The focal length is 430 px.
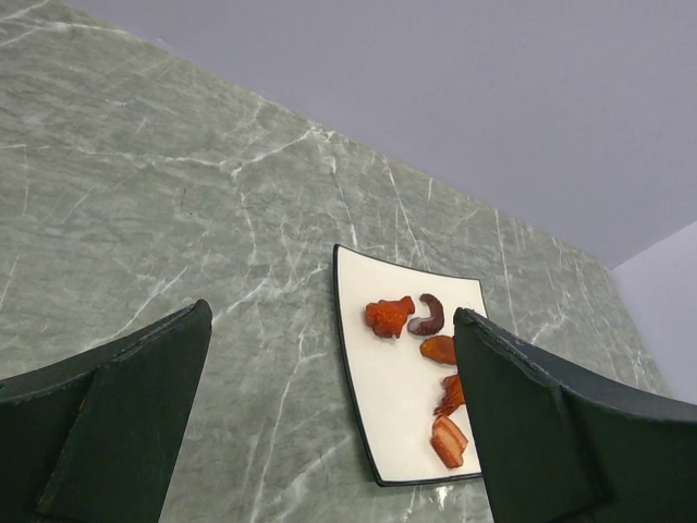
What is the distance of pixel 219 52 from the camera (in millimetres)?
494

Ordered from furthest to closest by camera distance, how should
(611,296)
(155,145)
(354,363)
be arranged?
(611,296) → (155,145) → (354,363)

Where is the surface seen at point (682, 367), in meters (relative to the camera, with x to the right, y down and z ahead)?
(0.603, 0.186, 0.757)

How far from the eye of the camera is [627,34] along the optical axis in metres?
0.519

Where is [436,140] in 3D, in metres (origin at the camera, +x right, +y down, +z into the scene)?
(0.130, -0.181, 0.620)

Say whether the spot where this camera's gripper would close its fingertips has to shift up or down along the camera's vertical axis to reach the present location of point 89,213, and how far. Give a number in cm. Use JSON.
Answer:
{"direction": "up", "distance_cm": 5.7}

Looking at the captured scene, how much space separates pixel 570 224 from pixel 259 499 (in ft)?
2.419

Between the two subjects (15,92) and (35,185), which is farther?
(15,92)

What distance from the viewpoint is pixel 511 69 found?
0.546 meters

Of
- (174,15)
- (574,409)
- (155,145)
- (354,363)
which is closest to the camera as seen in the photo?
(574,409)

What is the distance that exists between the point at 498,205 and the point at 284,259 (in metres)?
0.472

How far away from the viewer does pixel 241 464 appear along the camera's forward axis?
0.926ft

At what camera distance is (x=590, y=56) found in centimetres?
54.0

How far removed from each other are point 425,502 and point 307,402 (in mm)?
127

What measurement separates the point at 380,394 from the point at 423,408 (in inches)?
1.89

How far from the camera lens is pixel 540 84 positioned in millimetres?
566

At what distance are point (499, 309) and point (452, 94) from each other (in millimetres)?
293

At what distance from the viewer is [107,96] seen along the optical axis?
39.5 centimetres

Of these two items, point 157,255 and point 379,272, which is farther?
point 379,272

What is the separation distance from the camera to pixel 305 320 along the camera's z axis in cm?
37.8

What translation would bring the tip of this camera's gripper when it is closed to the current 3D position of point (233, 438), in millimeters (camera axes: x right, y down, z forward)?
(-71, 101, 139)

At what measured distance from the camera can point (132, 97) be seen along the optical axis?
1.349 ft

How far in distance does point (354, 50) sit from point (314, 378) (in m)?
0.387

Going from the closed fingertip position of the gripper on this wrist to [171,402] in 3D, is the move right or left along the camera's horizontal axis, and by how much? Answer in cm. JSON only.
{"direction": "left", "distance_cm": 4.3}

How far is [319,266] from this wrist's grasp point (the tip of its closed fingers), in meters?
0.276

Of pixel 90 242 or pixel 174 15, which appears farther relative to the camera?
pixel 174 15

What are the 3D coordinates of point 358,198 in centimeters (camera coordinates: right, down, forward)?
(1.5, -8.0, 52.5)
